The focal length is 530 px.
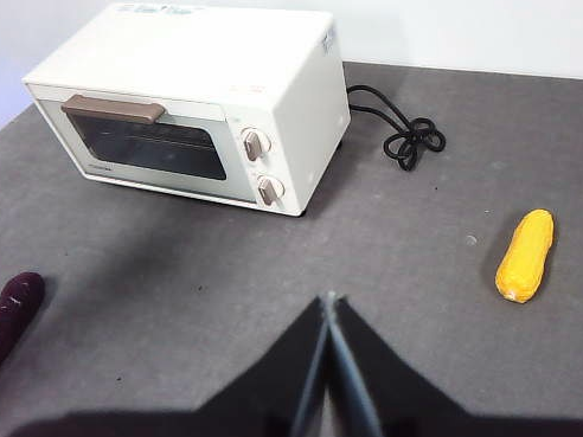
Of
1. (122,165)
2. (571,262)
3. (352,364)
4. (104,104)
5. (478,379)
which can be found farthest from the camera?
(122,165)

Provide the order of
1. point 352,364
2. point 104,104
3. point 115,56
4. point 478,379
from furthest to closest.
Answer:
point 115,56, point 104,104, point 478,379, point 352,364

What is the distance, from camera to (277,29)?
68.1 centimetres

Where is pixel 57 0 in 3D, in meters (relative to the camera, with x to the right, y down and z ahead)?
(-0.483, -0.453, 1.143)

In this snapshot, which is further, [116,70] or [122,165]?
[122,165]

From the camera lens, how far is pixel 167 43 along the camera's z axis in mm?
706

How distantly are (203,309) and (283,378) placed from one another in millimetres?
592

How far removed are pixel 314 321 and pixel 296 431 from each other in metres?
0.033

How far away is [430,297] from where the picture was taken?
61.2cm

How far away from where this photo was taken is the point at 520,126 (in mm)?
779

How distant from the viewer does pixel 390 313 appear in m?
0.610

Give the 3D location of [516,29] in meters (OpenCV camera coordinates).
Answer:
(0.352, -0.298, 0.811)

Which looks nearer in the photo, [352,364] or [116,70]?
[352,364]

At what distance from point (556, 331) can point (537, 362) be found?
0.045 meters

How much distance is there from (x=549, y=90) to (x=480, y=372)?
507 mm

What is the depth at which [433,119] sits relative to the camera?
828mm

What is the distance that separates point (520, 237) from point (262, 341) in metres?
0.321

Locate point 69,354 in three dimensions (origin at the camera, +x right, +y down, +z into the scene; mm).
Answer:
(-260, 160, 659)

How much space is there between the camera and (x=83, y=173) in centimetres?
83.6

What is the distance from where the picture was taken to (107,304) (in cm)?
70.0

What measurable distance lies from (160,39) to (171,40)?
0.018 metres

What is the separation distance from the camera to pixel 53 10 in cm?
116.9

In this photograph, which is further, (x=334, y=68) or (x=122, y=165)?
(x=122, y=165)
